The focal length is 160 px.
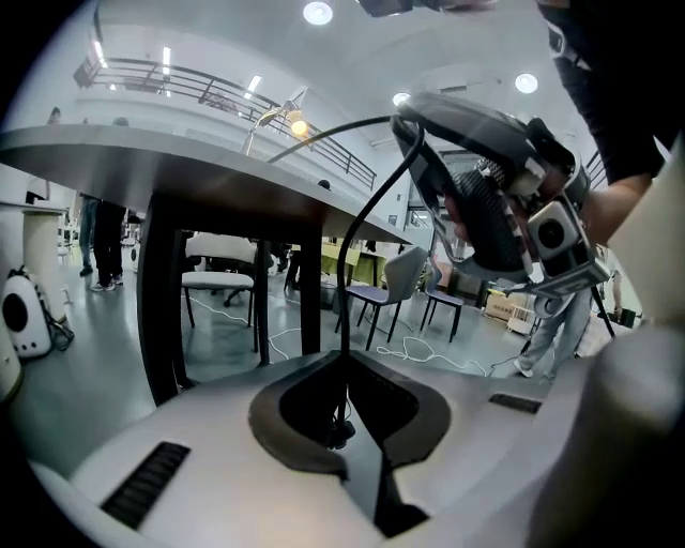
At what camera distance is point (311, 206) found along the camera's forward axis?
192 mm

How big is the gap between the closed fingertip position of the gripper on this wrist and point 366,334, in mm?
1405

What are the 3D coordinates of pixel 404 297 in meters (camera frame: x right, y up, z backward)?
(0.443, -0.159, -1.112)

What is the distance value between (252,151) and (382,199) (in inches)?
152.76

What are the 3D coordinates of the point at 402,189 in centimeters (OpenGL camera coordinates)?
(182.9, 256.4, -438.7)

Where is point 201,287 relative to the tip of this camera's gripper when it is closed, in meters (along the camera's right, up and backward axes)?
(-0.706, -0.009, -0.548)

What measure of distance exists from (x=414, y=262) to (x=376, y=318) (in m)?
0.449

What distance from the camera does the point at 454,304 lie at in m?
1.399

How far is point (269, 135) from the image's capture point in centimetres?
226.0

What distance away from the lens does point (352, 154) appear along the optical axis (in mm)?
4036

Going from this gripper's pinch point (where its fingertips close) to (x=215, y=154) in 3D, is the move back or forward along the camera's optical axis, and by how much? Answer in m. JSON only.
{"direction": "back", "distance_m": 0.022}

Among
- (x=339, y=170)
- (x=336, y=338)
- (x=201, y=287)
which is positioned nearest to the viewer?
(x=201, y=287)

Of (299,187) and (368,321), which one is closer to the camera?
(299,187)

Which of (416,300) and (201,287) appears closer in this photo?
(201,287)

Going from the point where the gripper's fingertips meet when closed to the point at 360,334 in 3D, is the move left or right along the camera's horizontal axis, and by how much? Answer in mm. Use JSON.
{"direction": "right", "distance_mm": 154}

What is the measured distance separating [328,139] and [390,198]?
2473 millimetres

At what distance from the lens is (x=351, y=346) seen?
1.178 m

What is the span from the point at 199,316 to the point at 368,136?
6.206 metres

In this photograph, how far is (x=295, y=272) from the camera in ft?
7.867

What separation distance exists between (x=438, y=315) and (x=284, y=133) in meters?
4.663

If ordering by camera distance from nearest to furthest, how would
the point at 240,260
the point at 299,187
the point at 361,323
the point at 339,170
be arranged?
1. the point at 299,187
2. the point at 240,260
3. the point at 361,323
4. the point at 339,170

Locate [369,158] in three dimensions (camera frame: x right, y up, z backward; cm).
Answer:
(91.7, 386.1, -467.2)

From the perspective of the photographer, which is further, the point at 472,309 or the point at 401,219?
the point at 401,219

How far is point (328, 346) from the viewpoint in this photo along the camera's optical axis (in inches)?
43.98

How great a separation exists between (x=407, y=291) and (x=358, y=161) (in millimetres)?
4717

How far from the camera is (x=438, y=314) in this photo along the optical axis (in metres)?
2.305

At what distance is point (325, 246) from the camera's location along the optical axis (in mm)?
1755
